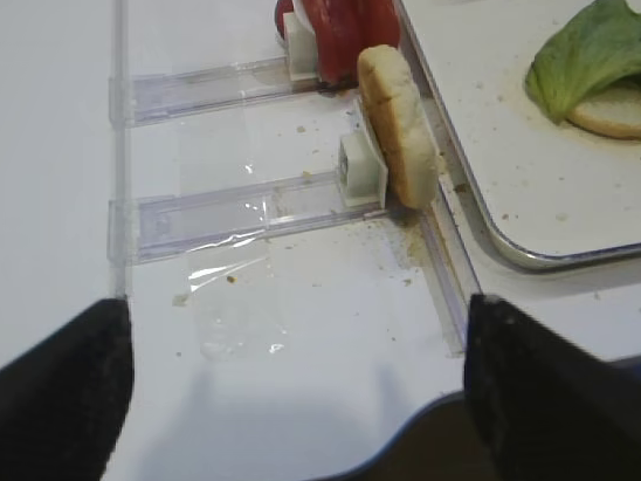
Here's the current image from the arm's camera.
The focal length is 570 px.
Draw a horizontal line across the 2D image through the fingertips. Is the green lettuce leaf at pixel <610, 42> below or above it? above
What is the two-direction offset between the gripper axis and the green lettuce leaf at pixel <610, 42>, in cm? right by 18.8 cm, up by 3.3 cm
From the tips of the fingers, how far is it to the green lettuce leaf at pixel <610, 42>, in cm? 31.5 cm
